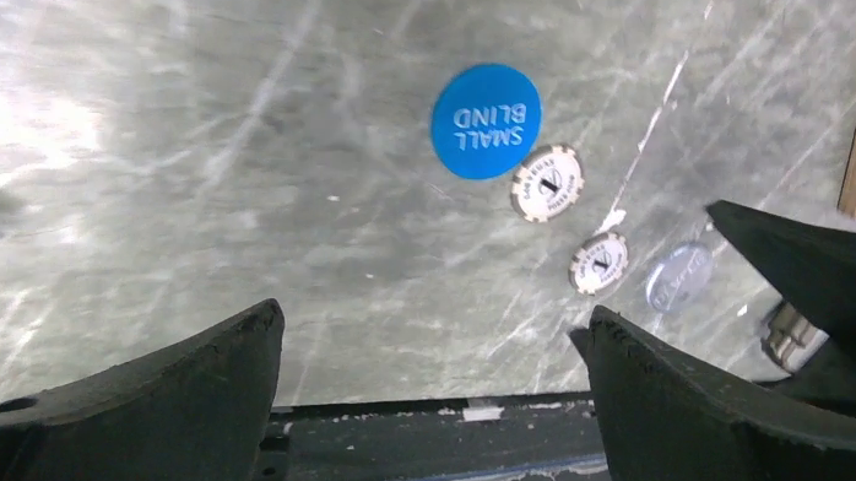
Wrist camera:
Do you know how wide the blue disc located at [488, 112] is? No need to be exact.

Something like 5 cm.

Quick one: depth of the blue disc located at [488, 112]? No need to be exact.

Somewhere near 22 cm.

